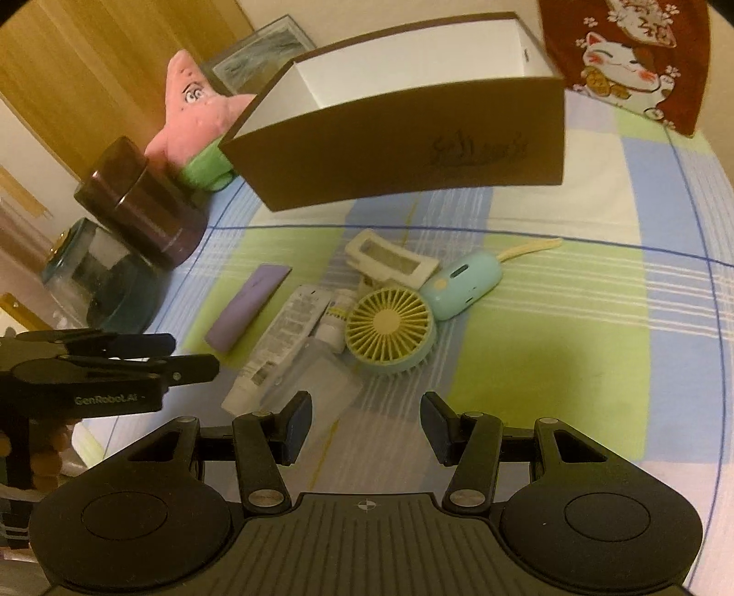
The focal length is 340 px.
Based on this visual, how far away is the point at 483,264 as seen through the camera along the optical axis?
0.792 feet

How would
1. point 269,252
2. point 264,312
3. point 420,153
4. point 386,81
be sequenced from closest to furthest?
point 420,153, point 264,312, point 269,252, point 386,81

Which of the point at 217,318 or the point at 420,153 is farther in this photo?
the point at 217,318

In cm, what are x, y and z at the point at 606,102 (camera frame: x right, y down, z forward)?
(32.2, -28.8, 30.6)

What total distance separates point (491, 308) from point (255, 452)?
0.22 metres

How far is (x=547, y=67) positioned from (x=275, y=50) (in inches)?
21.23

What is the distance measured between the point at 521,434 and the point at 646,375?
0.592 ft

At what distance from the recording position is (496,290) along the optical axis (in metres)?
0.26

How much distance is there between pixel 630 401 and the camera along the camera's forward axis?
17.8cm

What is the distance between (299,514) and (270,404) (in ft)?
0.78

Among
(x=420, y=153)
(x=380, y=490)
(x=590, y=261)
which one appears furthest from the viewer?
(x=420, y=153)

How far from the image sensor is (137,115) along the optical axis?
389 mm

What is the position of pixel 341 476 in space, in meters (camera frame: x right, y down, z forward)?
(-0.018, 0.114, 0.229)

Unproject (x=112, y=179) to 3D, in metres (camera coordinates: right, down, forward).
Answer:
(-0.313, -0.171, 0.313)

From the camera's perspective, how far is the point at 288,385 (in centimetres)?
28.3

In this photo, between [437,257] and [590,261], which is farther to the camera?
[437,257]

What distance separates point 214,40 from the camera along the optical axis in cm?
45.8

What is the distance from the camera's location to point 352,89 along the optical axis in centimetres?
45.6

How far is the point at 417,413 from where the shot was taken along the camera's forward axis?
0.23 m

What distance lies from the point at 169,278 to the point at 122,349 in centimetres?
26.2

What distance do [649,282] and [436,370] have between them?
7.62 inches

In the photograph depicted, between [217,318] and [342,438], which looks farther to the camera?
[217,318]

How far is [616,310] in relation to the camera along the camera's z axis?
0.21m
